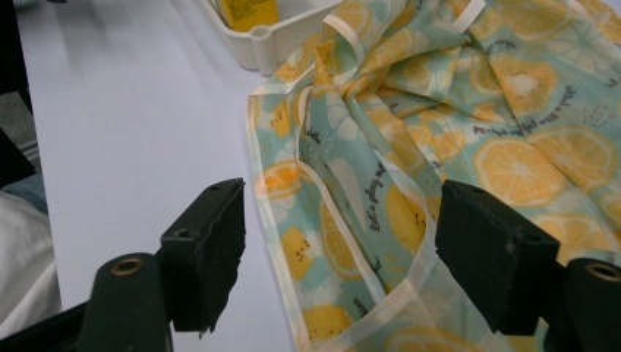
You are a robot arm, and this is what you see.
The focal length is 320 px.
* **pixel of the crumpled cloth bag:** (453, 110)
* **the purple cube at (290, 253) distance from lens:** Not in the image.
